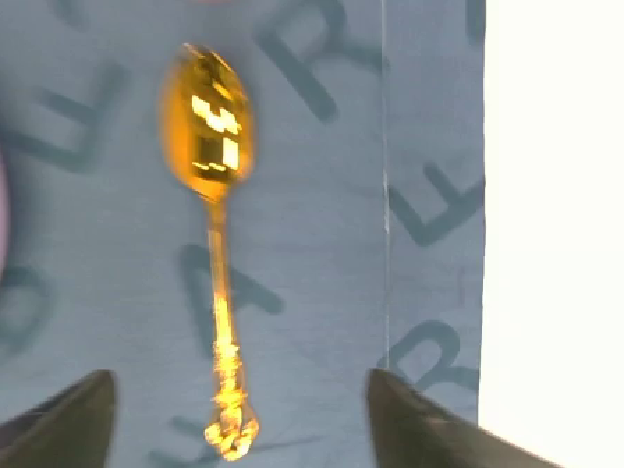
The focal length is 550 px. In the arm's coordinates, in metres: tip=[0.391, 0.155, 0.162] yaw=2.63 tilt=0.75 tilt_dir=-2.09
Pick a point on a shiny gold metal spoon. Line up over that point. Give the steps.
Shiny gold metal spoon: at (205, 119)
Spot straight below the gripper: (242, 311)
Gap right in the image ≈ -0.016 m
Gap up in the image ≈ 0.091 m
Image right, in the arm's axes = (cos(yaw), sin(yaw)) = (cos(2.63), sin(2.63)) = (-0.872, 0.490)
Image up, in the arm's axes = (-sin(yaw), cos(yaw)) = (-0.490, -0.872)
Move = gap right × image right + gap up × image up = -0.016 × (-0.872, 0.490) + 0.091 × (-0.490, -0.872) = (-0.031, -0.087) m
Goal = tip + move = (0.391, 0.155) + (-0.031, -0.087) = (0.360, 0.068) m
Length of the move = √((-0.031)² + (-0.087)²) = 0.092 m
Lined up already (within 0.02 m)? 0.092 ≥ 0.02, so no
